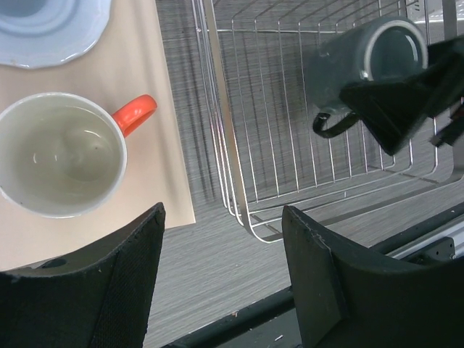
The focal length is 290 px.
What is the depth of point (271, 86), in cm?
36.2
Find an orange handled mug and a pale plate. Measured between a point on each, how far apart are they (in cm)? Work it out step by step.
Orange handled mug: pixel (63, 150), depth ≈ 26.8 cm
Pale plate: pixel (44, 32), depth ≈ 25.0 cm
Difference in the image plane ≈ 10.3 cm
Depth difference = 26.8 - 25.0 = 1.8 cm
Distance = sqrt(difference in the image plane^2 + depth difference^2) = sqrt(10.3^2 + 1.8^2) = 10.5 cm
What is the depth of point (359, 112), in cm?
26.0
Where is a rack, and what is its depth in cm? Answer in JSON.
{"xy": [274, 164], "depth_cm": 36.7}
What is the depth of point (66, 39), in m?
0.253
